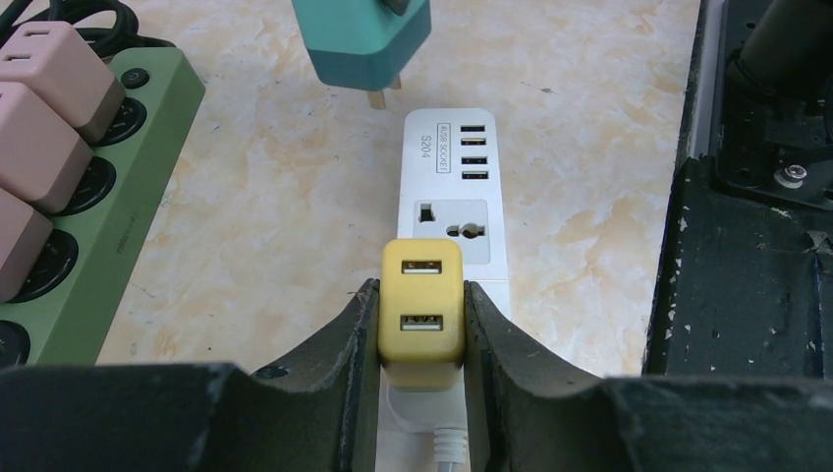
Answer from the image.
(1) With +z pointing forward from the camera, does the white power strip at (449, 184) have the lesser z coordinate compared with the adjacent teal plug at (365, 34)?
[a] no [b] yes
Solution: a
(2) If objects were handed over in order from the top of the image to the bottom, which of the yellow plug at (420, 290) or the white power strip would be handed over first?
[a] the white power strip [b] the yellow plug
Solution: a
